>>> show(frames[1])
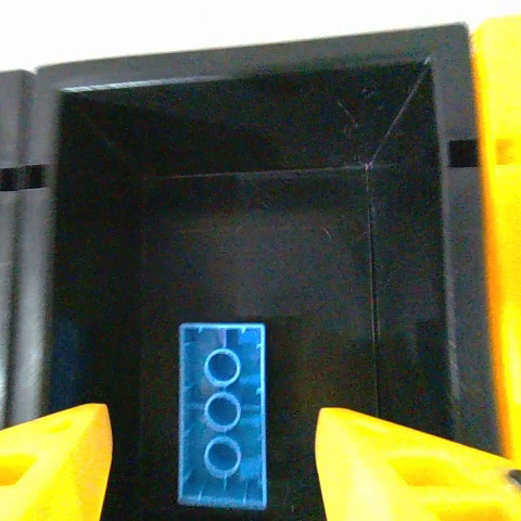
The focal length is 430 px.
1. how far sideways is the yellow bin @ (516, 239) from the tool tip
Right: 6.9 cm
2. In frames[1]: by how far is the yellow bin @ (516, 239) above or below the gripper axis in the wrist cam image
Up: 3.6 cm
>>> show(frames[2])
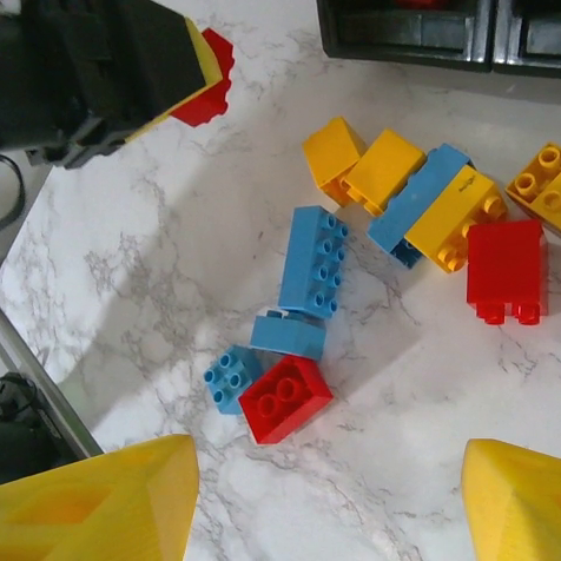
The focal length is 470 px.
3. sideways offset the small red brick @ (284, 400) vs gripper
Left: 2.6 cm
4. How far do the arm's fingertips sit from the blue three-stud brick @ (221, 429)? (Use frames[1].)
Around 6.4 cm
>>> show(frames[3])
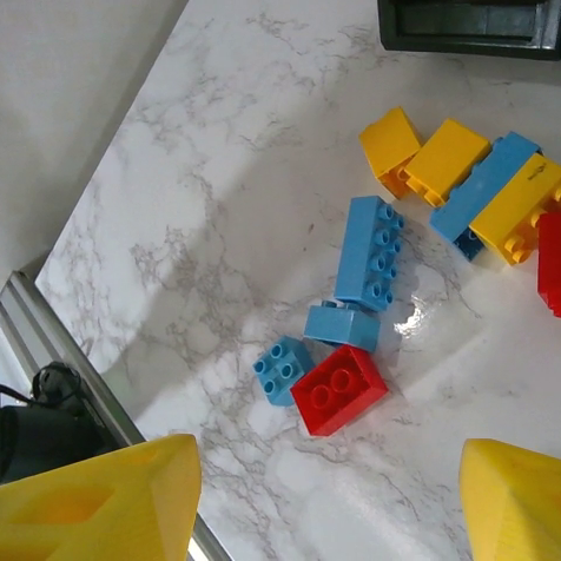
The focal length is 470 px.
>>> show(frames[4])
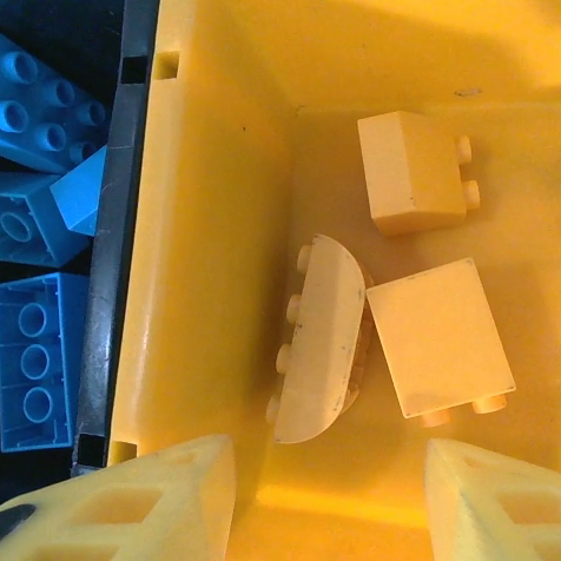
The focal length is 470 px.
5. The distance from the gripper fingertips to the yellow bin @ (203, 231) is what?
Around 6.2 cm
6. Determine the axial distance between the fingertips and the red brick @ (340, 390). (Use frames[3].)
Around 14.2 cm
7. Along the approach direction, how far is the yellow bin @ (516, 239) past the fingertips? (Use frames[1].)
Around 2.2 cm
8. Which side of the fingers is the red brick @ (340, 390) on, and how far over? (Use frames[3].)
Right: 0.5 cm
